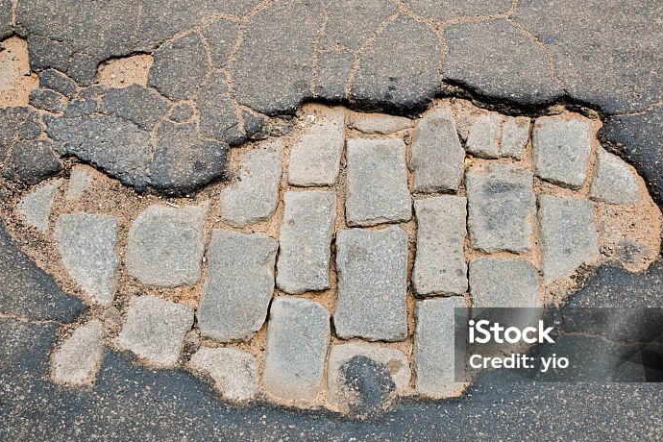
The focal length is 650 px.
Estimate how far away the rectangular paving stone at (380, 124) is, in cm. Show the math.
Endpoints: (347, 120), (411, 126)
Actual size ≈ 30.4 cm
Size in pixels = √((411 − 347)² + (126 − 120)²) = 64 px
Depth = focal length × actual size ÷ size in pixels = 650 × 30.4 ÷ 64 = 308.8 cm
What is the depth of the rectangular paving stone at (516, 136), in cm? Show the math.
Endpoints: (517, 117), (517, 159)
Actual size ≈ 19.5 cm
Size in pixels = 159 − 117 = 42 px
Depth = focal length × actual size ÷ size in pixels = 650 × 19.5 ÷ 42 = 301.8 cm
